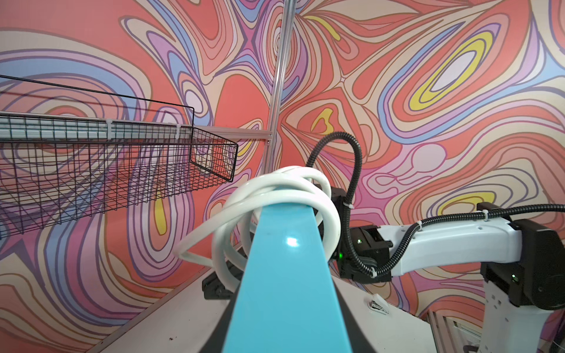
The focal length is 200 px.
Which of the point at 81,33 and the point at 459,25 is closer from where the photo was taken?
the point at 81,33

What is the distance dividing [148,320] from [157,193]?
0.996 feet

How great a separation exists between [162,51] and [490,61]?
33.35 inches

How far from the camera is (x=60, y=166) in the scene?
34.3 centimetres

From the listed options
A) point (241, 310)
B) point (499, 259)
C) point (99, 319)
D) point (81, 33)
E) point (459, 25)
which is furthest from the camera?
point (459, 25)

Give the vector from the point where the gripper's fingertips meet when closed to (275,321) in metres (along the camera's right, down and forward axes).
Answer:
(-0.002, -0.014, -0.043)

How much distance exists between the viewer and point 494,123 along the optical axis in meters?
0.552

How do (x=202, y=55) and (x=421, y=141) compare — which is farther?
(x=421, y=141)

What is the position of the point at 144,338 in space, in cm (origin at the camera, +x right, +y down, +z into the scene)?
(-32.7, 36.1, 46.0)

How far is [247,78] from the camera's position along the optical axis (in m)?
0.696

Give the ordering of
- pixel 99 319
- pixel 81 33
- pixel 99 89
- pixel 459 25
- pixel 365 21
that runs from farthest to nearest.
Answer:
pixel 365 21 → pixel 459 25 → pixel 99 319 → pixel 99 89 → pixel 81 33

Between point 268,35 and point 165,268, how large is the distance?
32.21 inches

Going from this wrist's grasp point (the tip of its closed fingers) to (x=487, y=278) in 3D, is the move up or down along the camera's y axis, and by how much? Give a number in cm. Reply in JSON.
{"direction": "down", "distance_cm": 12.5}

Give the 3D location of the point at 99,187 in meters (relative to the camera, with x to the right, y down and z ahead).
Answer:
(-0.374, 0.026, 0.398)

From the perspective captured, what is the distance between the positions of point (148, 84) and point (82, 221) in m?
0.296

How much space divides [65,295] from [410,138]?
3.099 ft

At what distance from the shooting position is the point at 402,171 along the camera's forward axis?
66.7 centimetres

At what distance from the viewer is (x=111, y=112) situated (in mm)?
394

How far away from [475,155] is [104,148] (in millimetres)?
937

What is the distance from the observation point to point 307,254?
0.076 m

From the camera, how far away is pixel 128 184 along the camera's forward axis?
1.459 feet

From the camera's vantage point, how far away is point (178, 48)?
0.478 meters

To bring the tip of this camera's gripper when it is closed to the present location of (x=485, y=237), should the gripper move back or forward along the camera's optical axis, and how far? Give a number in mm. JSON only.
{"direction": "forward", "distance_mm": 201}

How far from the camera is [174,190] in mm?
551

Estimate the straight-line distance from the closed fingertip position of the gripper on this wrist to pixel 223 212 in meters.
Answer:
0.047

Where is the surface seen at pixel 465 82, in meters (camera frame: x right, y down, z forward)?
(0.522, -0.247, 0.567)
